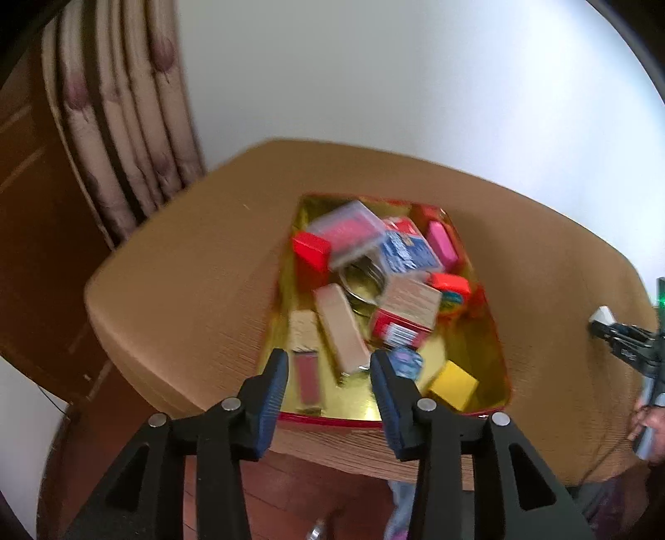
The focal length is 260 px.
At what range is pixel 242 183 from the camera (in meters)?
0.43

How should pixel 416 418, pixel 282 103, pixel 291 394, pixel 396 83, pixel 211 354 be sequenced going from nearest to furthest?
pixel 416 418, pixel 291 394, pixel 211 354, pixel 396 83, pixel 282 103

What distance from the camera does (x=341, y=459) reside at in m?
0.16

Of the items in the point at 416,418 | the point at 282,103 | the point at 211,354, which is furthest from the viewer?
the point at 282,103

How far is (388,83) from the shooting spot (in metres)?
0.43

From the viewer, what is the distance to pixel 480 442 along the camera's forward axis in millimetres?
62

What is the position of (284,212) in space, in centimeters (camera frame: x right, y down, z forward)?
(-6.8, -10.6, 36.2)

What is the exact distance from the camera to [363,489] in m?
0.56

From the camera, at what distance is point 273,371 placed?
94 millimetres

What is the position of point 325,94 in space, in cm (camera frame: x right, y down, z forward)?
(-1.1, -46.0, 49.7)

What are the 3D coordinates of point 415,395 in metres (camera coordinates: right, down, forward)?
(0.030, 0.040, 0.082)

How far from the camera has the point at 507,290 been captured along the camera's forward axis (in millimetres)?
266

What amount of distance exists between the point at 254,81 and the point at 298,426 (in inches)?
29.89

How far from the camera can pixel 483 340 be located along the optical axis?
19.1cm

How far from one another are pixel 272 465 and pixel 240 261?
65.2 cm

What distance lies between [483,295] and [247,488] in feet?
2.60

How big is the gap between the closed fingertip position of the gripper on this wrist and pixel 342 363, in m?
0.06

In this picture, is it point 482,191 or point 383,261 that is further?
point 482,191

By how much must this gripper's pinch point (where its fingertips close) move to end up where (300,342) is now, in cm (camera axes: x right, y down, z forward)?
(-2.3, 1.0, 6.4)

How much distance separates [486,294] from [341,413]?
0.21 meters

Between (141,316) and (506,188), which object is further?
(506,188)

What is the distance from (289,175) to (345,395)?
402 mm

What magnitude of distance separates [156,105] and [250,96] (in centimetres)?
30.0

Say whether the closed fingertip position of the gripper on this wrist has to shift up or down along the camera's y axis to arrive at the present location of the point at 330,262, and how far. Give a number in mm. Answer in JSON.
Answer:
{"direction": "up", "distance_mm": 54}

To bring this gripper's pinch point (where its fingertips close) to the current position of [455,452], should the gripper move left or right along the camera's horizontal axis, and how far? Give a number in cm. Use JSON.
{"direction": "right", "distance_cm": 3.4}

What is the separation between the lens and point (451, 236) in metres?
0.27

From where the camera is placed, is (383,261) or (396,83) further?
(396,83)
